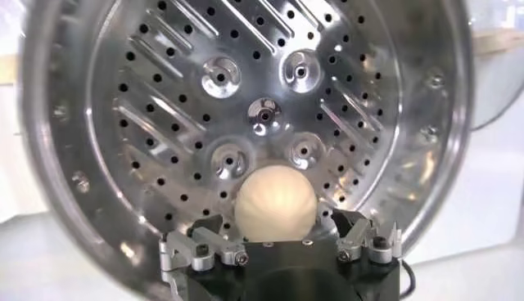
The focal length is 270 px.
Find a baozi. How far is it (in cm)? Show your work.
Location: (274, 203)
Edges: (236, 203), (317, 203)
Apparent size = 317 - 236 = 81 px
Real size: about 7.7 cm
Depth = focal length * real size / apparent size = 270 * 7.7 / 81 = 25.7 cm
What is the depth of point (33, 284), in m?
0.375
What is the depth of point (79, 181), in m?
0.179
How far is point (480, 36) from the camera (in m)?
0.403
